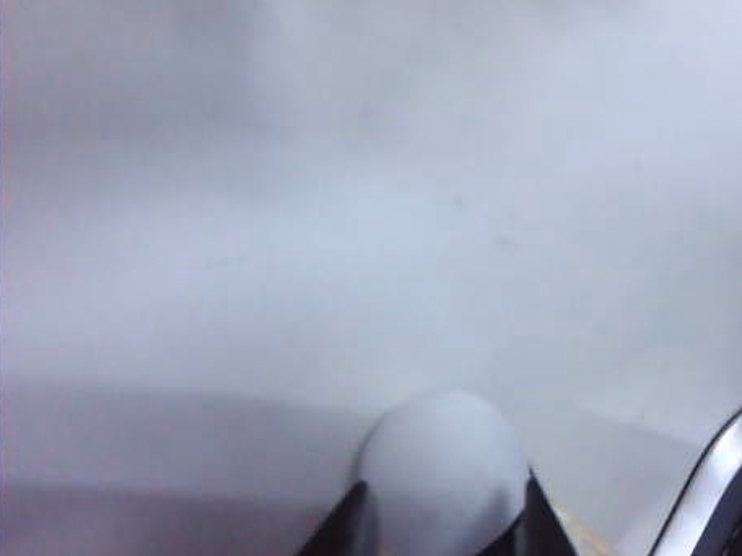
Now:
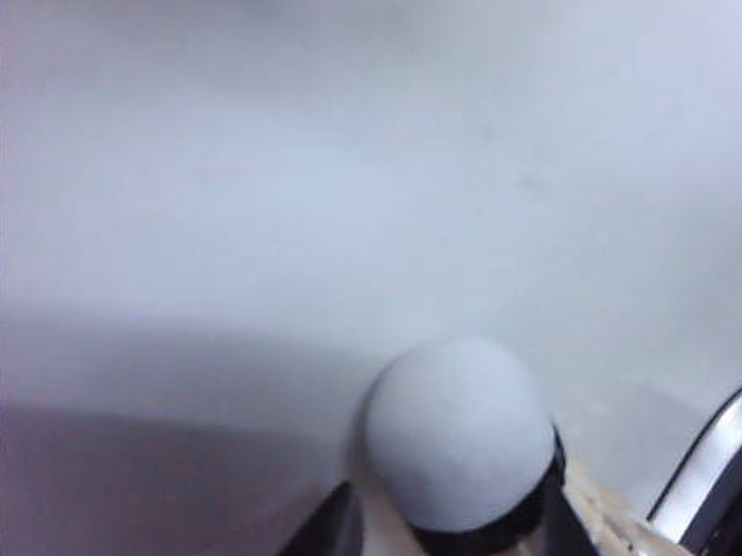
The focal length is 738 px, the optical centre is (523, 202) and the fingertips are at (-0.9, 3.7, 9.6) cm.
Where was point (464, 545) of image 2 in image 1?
out of view
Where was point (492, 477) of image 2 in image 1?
[470, 522]
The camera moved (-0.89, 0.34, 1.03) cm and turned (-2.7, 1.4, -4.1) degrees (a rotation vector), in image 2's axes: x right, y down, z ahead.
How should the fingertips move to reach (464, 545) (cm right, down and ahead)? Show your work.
Same point in image 1: out of view, so can't triangulate
Depth by eye ≈ 10.2 cm
Right of the camera = (x − centre x) × depth ÷ focal length = (464 − 523) × 10.2 ÷ 738 = -0.8 cm
Down from the camera = (y − centre y) × depth ÷ focal length = (545 − 202) × 10.2 ÷ 738 = 4.7 cm
Offset = (right, down, depth) − fingertips = (-0.8, 4.7, 10.2) − (-0.9, 3.7, 9.6) = (0.1, 1.0, 0.6) cm
Between the fingers? maybe
